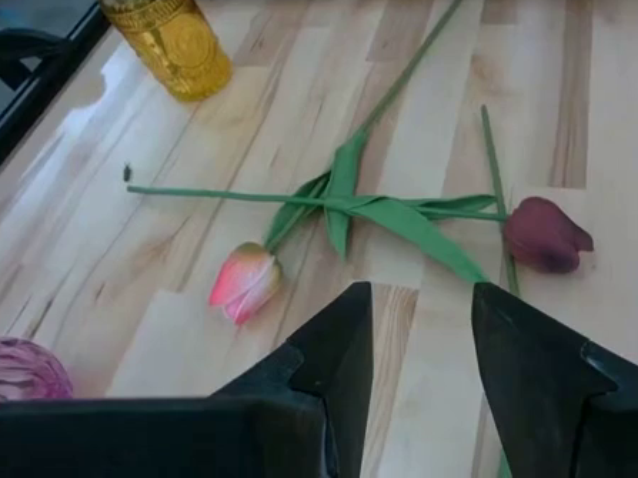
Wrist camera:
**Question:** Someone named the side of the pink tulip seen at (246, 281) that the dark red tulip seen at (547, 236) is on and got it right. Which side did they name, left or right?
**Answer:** Right.

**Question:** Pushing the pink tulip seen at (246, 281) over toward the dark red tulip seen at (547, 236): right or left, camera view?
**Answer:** Right.

